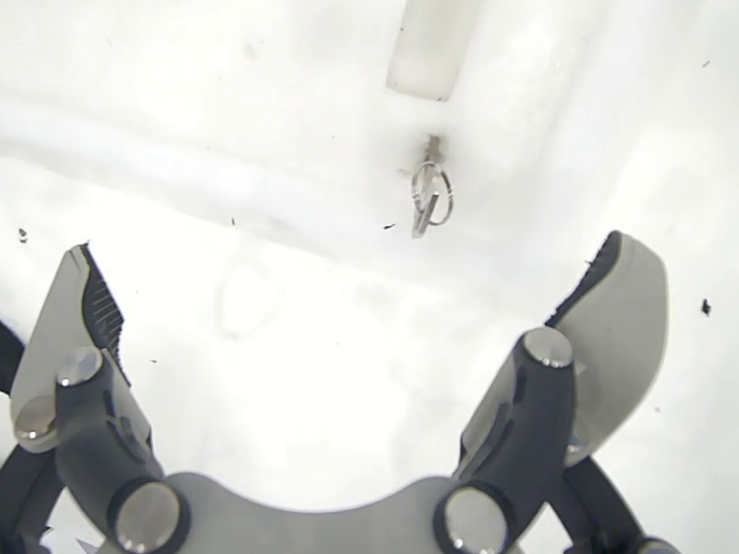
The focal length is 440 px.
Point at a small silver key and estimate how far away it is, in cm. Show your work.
Location: (431, 192)
Endpoints: (431, 135), (432, 225)
Span in the image = √((432 - 431)² + (225 - 135)²) = 90 px
Actual span ≈ 3.2 cm
Distance = focal length · actual span / span in the image = 440 · 3.2 / 90 = 15.6 cm
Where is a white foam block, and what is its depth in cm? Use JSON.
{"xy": [60, 58], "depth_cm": 16.4}
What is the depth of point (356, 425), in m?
0.25
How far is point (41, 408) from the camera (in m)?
0.08
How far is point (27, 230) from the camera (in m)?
0.25
